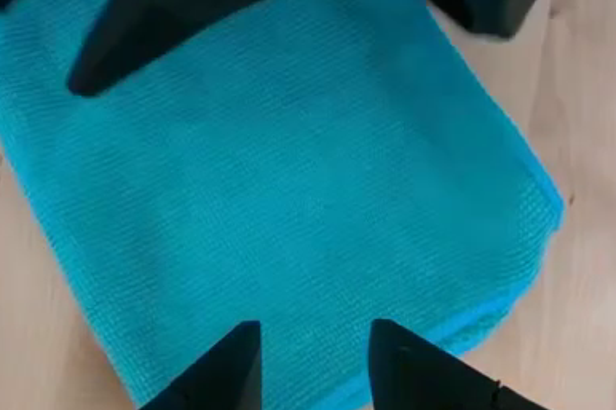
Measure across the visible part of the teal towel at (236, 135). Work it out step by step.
True size ~ 14.9 cm
Edges: (47, 237), (437, 29)
Size in pixels = sqrt((437 - 47)**2 + (237 - 29)**2) = 442 px
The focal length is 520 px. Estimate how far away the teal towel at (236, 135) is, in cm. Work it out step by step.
Depth = focal length * true size / size in pixels = 520 * 14.9 / 442 = 17.5 cm
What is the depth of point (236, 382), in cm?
7.6
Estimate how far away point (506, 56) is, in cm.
18.5
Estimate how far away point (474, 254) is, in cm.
17.3
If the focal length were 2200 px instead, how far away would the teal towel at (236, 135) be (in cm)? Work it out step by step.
Depth = focal length * true size / size in pixels = 2200 * 14.9 / 442 = 74.2 cm
